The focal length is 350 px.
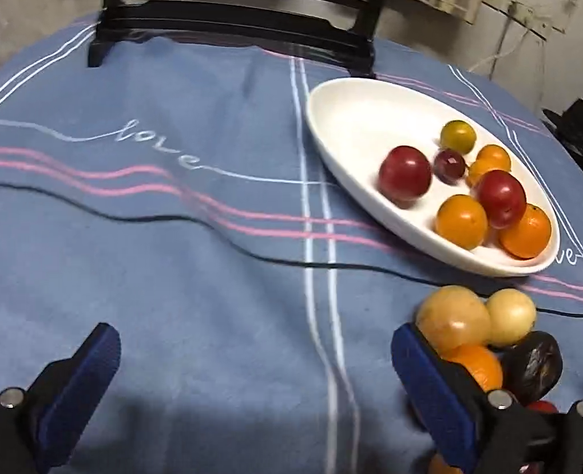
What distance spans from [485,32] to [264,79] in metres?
1.05

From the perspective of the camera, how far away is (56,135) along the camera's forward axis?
0.717 feet

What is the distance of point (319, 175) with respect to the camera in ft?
0.83

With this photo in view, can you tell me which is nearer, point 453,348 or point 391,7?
point 453,348

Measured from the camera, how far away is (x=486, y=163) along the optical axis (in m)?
0.28

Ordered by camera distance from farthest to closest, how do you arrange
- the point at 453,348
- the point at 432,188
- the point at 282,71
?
the point at 282,71 > the point at 432,188 > the point at 453,348

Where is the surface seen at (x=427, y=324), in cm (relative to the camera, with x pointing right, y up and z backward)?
(7.3, -4.7, -17.5)

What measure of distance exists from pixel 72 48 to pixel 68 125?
20.0 cm

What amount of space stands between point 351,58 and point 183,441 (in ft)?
1.56

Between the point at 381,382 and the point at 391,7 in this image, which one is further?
the point at 391,7

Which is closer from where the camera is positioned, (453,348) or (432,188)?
(453,348)

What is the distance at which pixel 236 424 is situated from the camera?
0.13 m

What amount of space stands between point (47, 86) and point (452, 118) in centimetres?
43.9

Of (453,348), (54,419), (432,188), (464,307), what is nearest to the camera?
(54,419)

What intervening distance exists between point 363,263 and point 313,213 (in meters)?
0.05

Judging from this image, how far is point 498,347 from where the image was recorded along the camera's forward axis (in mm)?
181

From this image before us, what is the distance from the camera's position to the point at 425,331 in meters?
0.17

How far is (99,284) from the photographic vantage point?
0.15 meters

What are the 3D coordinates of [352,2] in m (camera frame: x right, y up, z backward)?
(0.088, 0.304, -0.381)

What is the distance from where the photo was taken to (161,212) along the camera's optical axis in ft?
0.62

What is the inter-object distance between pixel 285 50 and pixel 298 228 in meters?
0.35

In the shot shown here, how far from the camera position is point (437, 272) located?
8.57 inches

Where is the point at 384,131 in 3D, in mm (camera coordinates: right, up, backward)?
(92, 101, -324)
